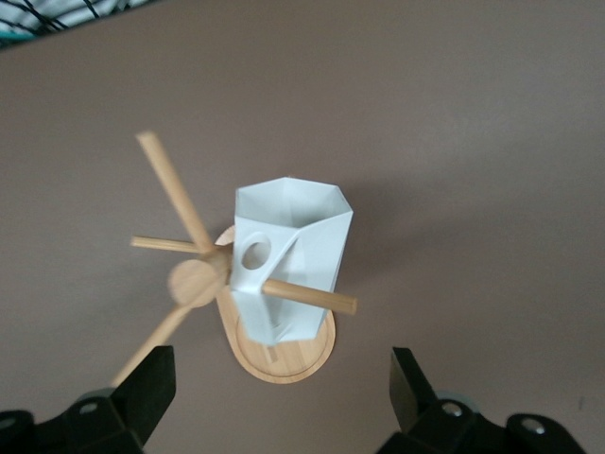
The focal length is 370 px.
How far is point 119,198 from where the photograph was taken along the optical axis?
1.535 ft

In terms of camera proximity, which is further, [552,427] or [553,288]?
[553,288]

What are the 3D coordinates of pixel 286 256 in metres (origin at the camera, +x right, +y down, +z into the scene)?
(-0.011, 0.016, 0.224)

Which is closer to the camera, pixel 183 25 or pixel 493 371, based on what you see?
pixel 183 25

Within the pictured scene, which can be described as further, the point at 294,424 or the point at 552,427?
the point at 294,424

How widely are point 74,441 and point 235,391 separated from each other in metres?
0.423

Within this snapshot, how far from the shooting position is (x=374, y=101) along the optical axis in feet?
1.558

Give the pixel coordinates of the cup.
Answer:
(294,247)

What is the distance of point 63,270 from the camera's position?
1.536 feet

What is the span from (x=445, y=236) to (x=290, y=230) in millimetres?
326

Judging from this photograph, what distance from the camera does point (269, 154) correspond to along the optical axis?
1.551 ft

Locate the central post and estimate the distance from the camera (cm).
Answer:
[195,281], 18.6 cm

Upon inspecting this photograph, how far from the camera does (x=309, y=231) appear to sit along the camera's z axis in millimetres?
229

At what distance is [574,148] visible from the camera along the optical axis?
48.7 cm

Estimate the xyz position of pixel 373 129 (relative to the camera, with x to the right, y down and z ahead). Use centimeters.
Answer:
(8.9, -13.3, 47.6)

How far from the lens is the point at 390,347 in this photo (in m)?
0.487

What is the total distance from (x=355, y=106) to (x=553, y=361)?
43.7 cm

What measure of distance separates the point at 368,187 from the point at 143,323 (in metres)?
0.343

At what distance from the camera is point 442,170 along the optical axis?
481mm
